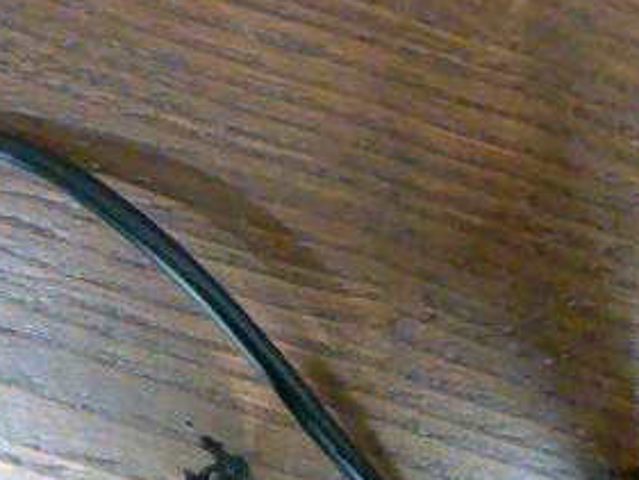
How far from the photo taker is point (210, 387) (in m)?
0.10

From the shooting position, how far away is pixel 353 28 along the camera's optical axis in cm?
8.5

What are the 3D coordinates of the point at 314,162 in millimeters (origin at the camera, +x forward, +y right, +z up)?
(89, 0, 9)

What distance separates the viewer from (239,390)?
0.325 feet

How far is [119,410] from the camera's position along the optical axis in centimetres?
10.3

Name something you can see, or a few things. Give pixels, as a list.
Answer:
- loose strand [153,251]

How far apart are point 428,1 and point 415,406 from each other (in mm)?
50

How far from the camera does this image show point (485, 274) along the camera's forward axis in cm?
8.9

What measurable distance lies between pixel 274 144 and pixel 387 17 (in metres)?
0.02

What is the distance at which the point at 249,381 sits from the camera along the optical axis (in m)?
0.10

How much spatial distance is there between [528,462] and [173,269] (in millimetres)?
51

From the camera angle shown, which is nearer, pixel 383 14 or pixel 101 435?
pixel 383 14

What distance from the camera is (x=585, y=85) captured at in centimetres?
8.1

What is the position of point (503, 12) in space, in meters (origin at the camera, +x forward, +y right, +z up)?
(0.081, 0.021, 0.026)

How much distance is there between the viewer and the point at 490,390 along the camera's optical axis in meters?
0.09
